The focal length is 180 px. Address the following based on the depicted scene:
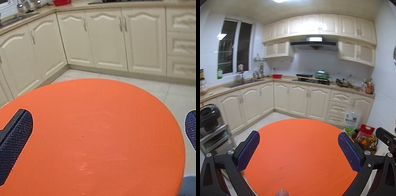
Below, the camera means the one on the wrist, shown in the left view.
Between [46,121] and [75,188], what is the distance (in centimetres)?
22.4

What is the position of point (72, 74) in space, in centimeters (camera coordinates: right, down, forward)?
(-30.3, -27.3, 212.0)

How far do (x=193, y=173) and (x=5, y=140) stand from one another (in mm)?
1151

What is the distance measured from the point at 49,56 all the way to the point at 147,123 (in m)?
1.689

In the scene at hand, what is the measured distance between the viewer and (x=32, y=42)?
1.663 metres

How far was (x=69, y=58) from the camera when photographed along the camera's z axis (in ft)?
6.983

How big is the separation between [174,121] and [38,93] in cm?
44.4

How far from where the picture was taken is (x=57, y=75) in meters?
2.073

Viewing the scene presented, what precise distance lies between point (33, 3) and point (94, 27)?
106.3 cm

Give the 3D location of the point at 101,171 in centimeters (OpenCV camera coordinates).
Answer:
(0.6, 14.9, 35.1)

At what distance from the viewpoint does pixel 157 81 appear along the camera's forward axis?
1730 millimetres

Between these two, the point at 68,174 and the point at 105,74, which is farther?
the point at 105,74

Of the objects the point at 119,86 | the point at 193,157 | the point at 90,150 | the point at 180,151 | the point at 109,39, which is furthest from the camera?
the point at 109,39

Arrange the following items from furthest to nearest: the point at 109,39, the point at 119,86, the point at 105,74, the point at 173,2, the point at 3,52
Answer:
the point at 105,74
the point at 109,39
the point at 3,52
the point at 173,2
the point at 119,86

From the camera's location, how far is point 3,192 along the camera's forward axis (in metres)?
0.318

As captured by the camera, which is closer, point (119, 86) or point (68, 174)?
point (68, 174)

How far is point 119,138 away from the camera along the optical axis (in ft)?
1.347

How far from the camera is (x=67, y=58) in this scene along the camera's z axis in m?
2.142

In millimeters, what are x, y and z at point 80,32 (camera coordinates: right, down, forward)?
(-192, -681, 1826)

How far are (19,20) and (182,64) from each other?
5.239ft

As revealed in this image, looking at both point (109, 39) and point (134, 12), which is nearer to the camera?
point (134, 12)

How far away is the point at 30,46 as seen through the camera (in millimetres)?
1646

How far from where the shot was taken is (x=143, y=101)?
502mm
